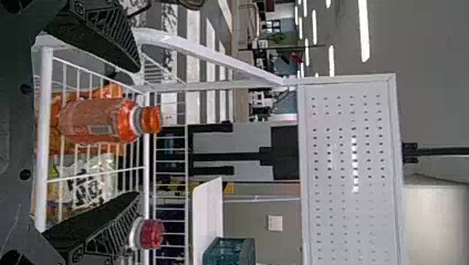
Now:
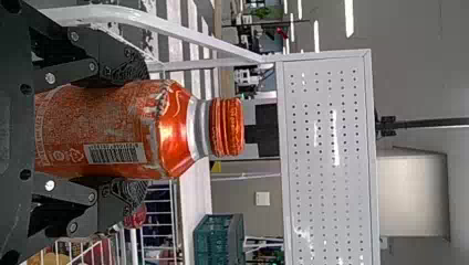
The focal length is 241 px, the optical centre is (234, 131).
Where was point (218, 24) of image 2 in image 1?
[235, 48]
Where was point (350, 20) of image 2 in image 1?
[365, 46]
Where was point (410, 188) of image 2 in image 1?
[435, 220]
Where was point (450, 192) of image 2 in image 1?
out of view
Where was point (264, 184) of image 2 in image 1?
[277, 208]
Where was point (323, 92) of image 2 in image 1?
[345, 115]
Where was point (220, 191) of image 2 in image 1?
[232, 213]
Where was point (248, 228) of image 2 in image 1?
[259, 254]
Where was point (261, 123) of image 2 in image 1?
[278, 145]
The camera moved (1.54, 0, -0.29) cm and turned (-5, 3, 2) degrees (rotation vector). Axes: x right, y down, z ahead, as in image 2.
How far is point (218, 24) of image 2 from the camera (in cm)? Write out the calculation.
Same point in image 1: (235, 48)
Lens distortion: small
Without the rotation = (235, 48) rotated by (5, -3, -2) degrees = (219, 24)
Disparity in x = 219 − 218 = 1 px, too small to triangulate
Depth ≈ 592.9 cm
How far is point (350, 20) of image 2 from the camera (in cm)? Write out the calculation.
Same point in image 1: (365, 46)
Lens distortion: small
Without the rotation = (365, 46) rotated by (5, -3, -2) degrees = (350, 20)
Disparity in x = 350 − 350 = 0 px, too small to triangulate
Depth ≈ 372.0 cm
